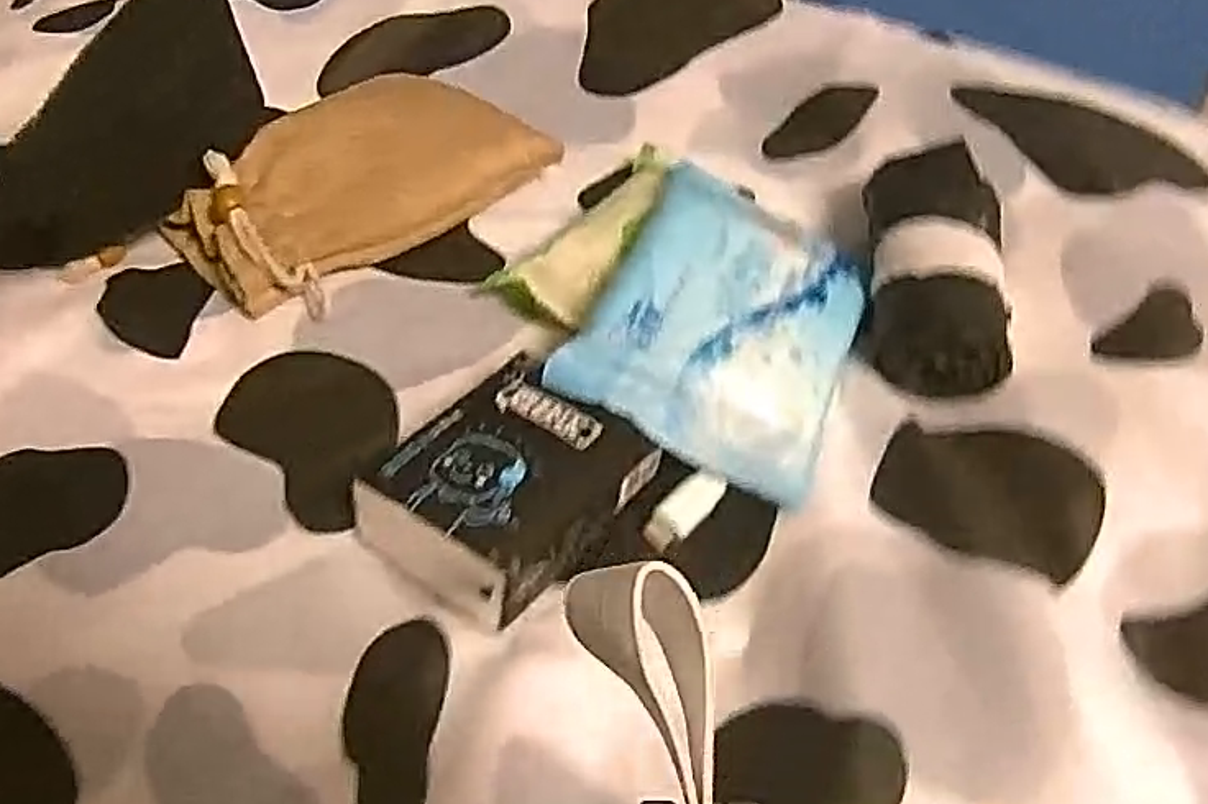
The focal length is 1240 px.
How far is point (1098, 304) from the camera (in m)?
0.394
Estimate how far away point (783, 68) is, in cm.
48.4
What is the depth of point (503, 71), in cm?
48.0
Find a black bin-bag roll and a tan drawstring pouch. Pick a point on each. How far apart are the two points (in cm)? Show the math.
Black bin-bag roll: at (939, 274), depth ≈ 37.4 cm
Tan drawstring pouch: at (373, 171), depth ≈ 40.1 cm
Offset across the image ≈ 19.2 cm
Depth offset = 40.1 - 37.4 = 2.7 cm
Total distance = √(offset across the image² + depth offset²) = √(19.2² + 2.7²) = 19.4 cm
